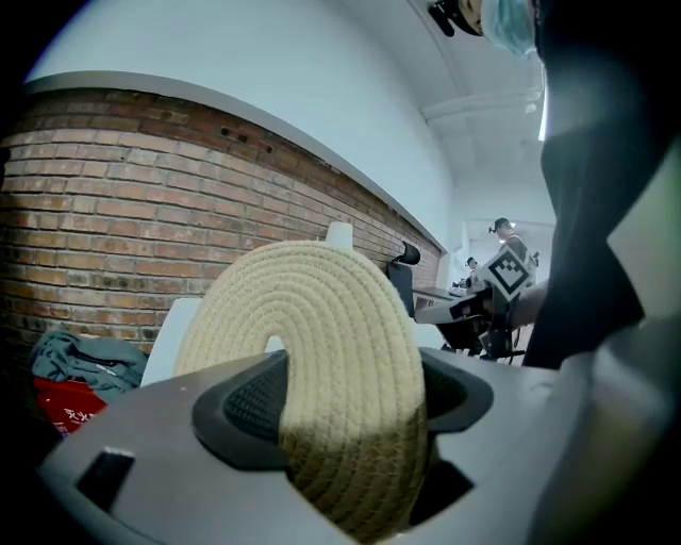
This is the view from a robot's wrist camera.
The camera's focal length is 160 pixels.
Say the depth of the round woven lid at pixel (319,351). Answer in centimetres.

Its depth is about 7.8 centimetres.

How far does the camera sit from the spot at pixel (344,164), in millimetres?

712 millimetres, roughly.

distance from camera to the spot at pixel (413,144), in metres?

I'd say 1.149 metres.

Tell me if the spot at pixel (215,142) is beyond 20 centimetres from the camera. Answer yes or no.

Yes

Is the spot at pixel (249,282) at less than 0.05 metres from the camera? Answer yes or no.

No

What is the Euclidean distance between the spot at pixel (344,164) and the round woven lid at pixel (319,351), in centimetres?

They're about 85.5 centimetres apart.

